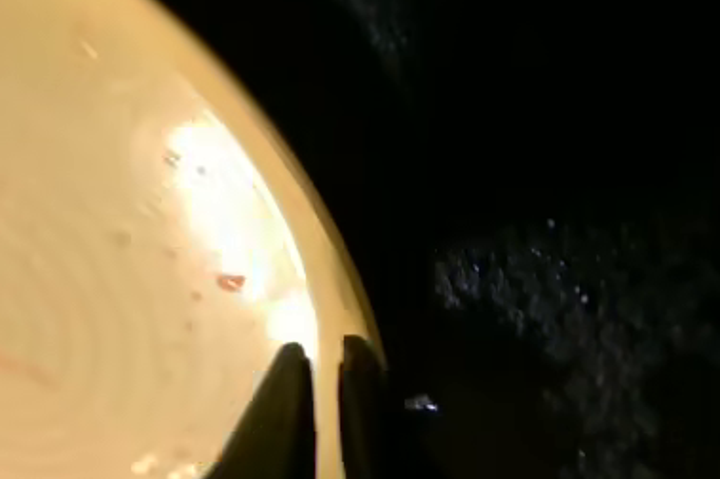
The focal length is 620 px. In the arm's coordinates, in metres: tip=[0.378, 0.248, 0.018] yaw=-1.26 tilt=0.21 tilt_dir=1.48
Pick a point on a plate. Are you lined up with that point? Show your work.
Plate: pixel (23, 248)
Spot straight below the gripper: (328, 318)
Error right in the picture ≈ -0.065 m
Error up in the picture ≈ 0.005 m
Picture right, in the arm's axes = (cos(yaw), sin(yaw)) = (cos(-1.26), sin(-1.26)) = (0.306, -0.952)
Picture up, in the arm's axes = (-sin(yaw), cos(yaw)) = (0.952, 0.306)
Move = error right × picture right + error up × picture up = -0.065 × (0.306, -0.952) + 0.005 × (0.952, 0.306) = (-0.015, 0.063) m
New position = tip + move = (0.378, 0.248) + (-0.015, 0.063) = (0.363, 0.311) m
Length of the move = √((-0.015)² + 0.063²) = 0.065 m
Lined up (within 0.02 m)? 0.065 ≥ 0.02, so no
